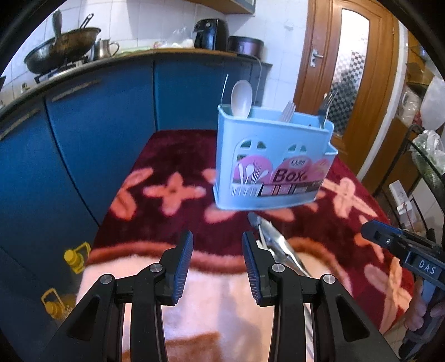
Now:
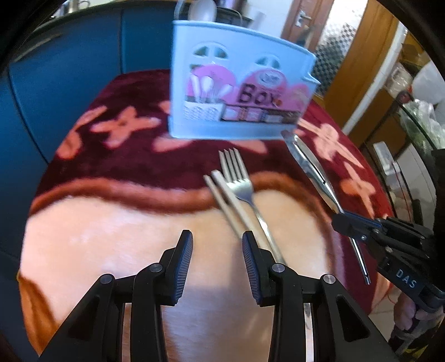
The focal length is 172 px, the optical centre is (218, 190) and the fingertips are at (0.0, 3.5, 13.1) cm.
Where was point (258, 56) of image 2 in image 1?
[289, 145]
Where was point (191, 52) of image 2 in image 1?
[238, 145]
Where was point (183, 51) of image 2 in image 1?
[230, 143]
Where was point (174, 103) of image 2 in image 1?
[221, 181]
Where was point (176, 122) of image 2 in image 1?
[223, 196]
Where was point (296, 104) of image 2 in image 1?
[318, 175]
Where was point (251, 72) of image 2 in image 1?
[284, 159]
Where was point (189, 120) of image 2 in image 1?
[234, 196]
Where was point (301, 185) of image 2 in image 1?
[321, 245]
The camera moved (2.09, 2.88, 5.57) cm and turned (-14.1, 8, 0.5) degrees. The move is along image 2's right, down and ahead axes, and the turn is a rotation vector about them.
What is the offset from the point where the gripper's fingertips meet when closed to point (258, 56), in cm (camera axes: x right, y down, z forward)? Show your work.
Match in image 1: (289, 145)
Lens distortion: too large to triangulate
Estimated depth ≈ 12.8 cm
Right of the camera ≈ 3.9 cm
Down from the camera ≈ -13.1 cm
From the fingertips = (right, down, depth) - fingertips = (3.9, -13.1, 12.8) - (0.0, 3.5, 13.1) = (3.9, -16.6, -0.3) cm
Is that point where the fingertips would close? no
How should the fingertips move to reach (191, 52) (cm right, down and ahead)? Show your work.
Match in image 1: (238, 145)
Lens distortion: too large to triangulate
Estimated depth ≈ 11.9 cm
Right of the camera ≈ -2.5 cm
Down from the camera ≈ -12.6 cm
From the fingertips = (right, down, depth) - fingertips = (-2.5, -12.6, 11.9) - (0.0, 3.5, 13.1) = (-2.5, -16.1, -1.2) cm
Is that point where the fingertips would close? no
